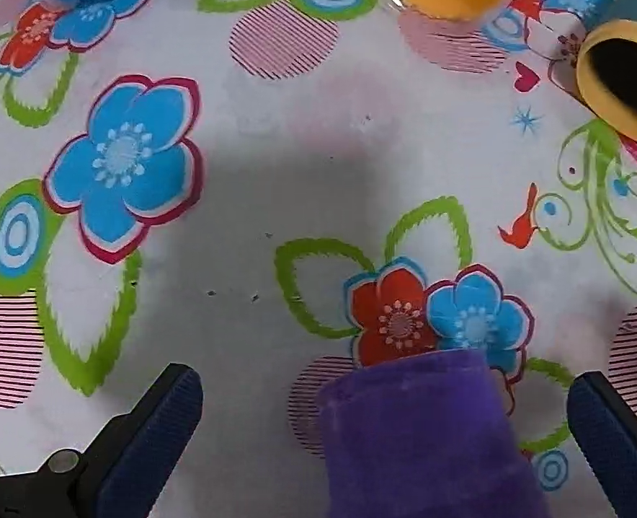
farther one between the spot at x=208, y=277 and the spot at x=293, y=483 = spot at x=208, y=277
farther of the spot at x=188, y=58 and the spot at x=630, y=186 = spot at x=188, y=58
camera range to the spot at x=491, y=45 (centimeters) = 19
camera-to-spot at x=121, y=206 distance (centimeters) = 18
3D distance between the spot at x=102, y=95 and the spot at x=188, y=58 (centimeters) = 5
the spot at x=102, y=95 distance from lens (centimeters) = 20
